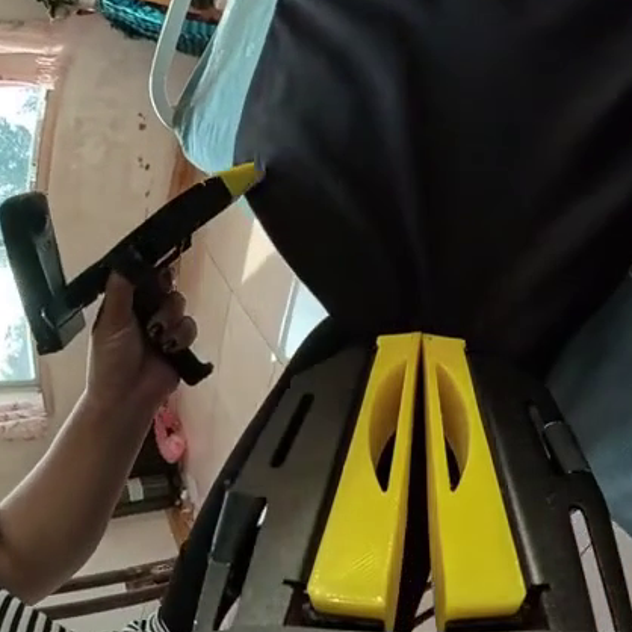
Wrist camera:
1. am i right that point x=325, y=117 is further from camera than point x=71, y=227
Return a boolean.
False
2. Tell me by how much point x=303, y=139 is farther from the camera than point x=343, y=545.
Approximately 11.3 in
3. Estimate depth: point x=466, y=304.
Approximately 8.8 in
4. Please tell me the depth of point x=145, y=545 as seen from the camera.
Approximately 130.8 in
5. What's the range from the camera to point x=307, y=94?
Approximately 14.0 in
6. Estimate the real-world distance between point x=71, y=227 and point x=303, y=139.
Approximately 138.6 in
